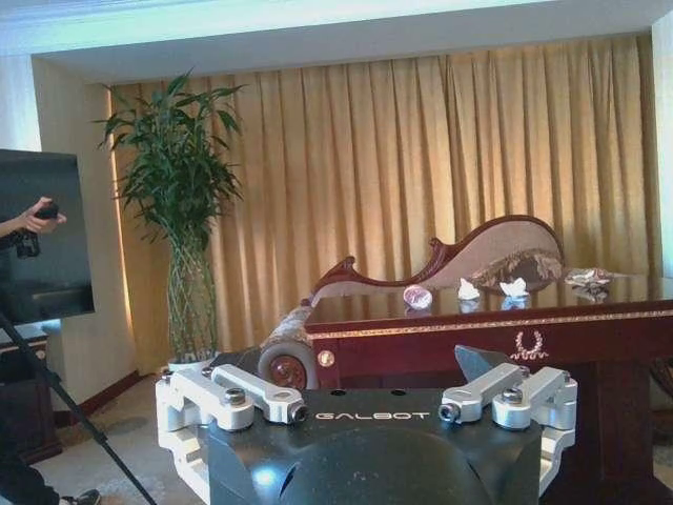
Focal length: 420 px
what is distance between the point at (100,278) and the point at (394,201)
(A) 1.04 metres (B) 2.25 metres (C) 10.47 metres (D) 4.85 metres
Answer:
B
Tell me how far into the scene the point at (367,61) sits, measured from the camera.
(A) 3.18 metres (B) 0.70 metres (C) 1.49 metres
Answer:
A
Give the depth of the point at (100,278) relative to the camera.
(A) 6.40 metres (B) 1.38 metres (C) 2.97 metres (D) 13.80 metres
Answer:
C
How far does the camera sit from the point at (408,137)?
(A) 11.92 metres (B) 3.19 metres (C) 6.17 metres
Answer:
B
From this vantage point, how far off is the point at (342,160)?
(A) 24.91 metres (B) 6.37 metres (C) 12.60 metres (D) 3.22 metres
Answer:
D
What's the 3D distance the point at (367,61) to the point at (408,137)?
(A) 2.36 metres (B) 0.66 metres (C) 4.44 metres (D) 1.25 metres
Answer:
B
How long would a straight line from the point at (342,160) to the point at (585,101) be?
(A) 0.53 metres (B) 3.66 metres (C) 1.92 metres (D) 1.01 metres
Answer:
C
